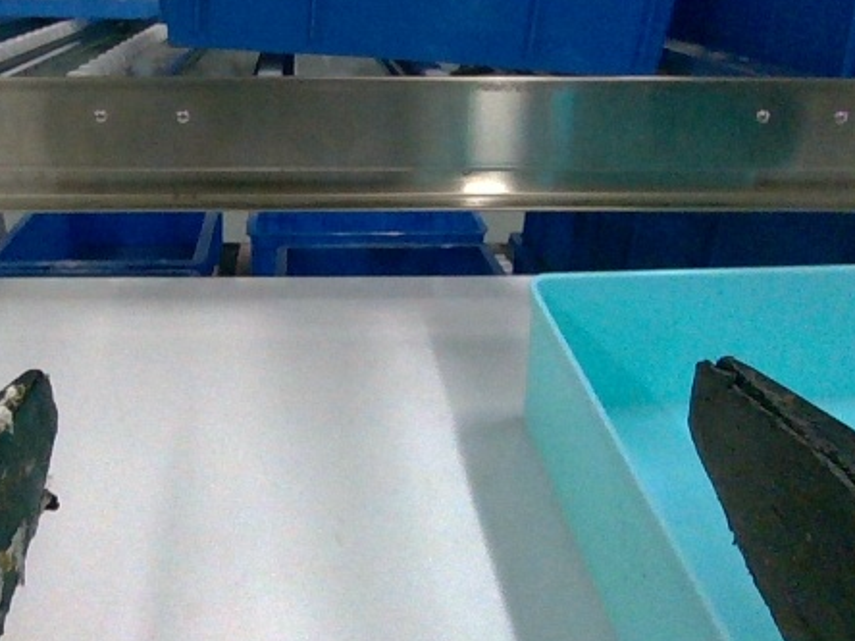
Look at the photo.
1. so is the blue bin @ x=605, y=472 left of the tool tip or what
No
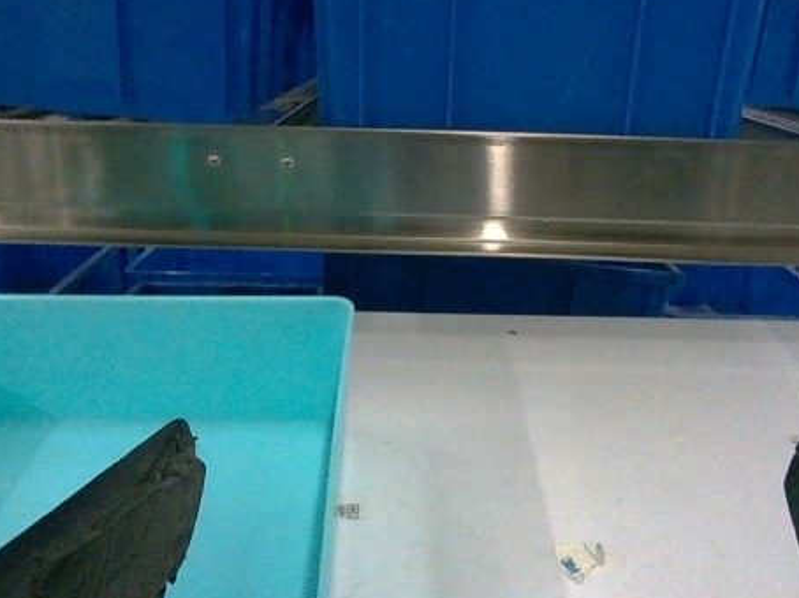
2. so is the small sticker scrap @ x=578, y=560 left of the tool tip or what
No
